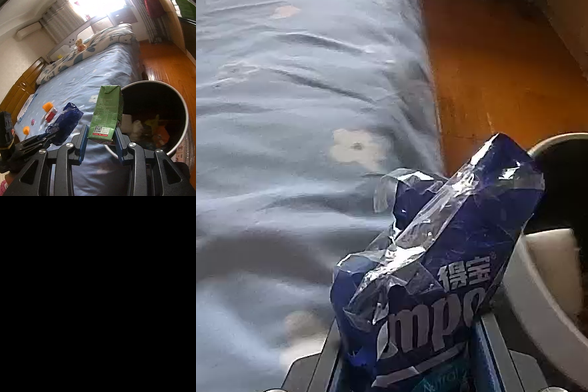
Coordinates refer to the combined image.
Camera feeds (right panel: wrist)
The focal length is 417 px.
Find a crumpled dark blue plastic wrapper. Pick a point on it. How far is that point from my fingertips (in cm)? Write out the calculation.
Where the fingertips would meet: at (411, 325), depth ≈ 13.1 cm
Crumpled dark blue plastic wrapper: at (436, 268), depth ≈ 9.6 cm
Ahead = object depth − fingertip depth = 9.6 − 13.1 = -3.5 cm
Right of the fingertips ≈ 0.6 cm
Down from the fingertips ≈ -2.3 cm
Total distance = √(ahead² + right² + down²) = √((-3.5)² + 0.6² + (-2.3)²) = 4.2 cm
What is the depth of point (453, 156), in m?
1.088
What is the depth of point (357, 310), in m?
0.092
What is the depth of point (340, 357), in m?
0.094
